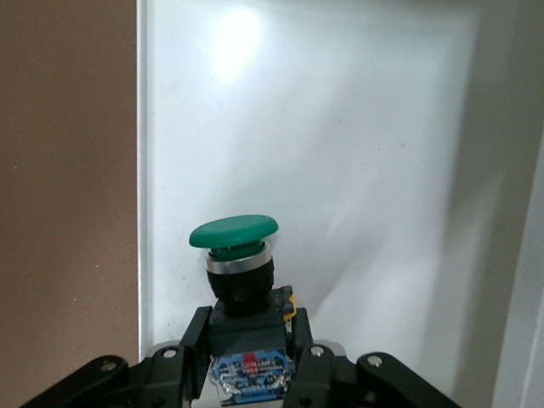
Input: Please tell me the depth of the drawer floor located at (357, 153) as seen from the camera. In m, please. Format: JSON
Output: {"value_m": 0.194}
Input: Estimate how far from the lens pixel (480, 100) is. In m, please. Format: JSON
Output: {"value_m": 0.189}
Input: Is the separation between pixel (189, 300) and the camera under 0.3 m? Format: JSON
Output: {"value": true}
